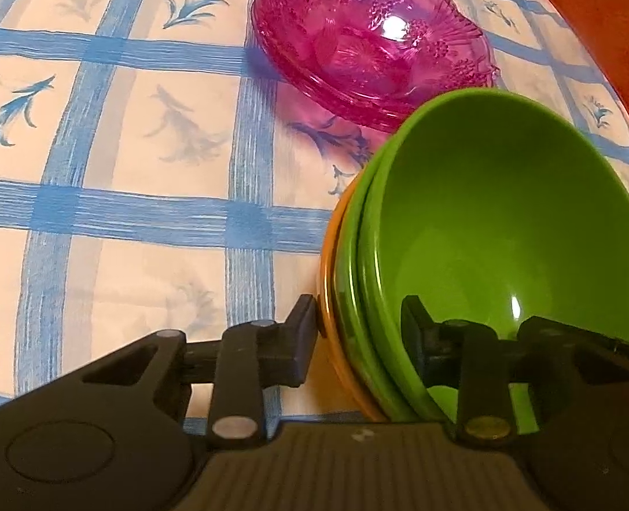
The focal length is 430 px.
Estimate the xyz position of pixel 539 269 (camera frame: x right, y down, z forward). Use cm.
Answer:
(11.4, 1.0, 20.0)

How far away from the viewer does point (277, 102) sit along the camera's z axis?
0.27 metres

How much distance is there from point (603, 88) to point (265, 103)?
0.44 meters

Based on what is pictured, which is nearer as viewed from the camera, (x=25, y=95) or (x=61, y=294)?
(x=61, y=294)

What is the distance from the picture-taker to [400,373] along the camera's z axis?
0.379ft

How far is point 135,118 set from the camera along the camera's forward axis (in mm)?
239

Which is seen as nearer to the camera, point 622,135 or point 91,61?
point 91,61

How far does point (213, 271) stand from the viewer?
0.22 m

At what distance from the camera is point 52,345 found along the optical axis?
0.18 m

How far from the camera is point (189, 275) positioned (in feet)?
0.72

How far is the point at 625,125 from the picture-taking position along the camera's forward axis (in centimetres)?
41.0

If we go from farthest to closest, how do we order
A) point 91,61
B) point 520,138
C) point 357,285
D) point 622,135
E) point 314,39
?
point 622,135 > point 314,39 > point 91,61 > point 520,138 > point 357,285

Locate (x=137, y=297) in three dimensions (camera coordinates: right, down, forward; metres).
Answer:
(-0.091, 0.023, 0.207)

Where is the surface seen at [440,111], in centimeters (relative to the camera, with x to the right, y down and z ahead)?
(4.9, -5.5, 15.6)

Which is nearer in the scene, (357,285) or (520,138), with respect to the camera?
(357,285)

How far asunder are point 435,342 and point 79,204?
0.20m

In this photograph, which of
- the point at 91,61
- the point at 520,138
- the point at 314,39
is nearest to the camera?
the point at 520,138

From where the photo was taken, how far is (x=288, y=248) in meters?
0.24

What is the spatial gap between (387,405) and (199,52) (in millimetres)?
254

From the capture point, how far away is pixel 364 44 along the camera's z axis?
0.31 metres

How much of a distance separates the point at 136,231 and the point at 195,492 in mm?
190

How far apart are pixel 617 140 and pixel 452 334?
0.45m

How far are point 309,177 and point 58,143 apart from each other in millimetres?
157
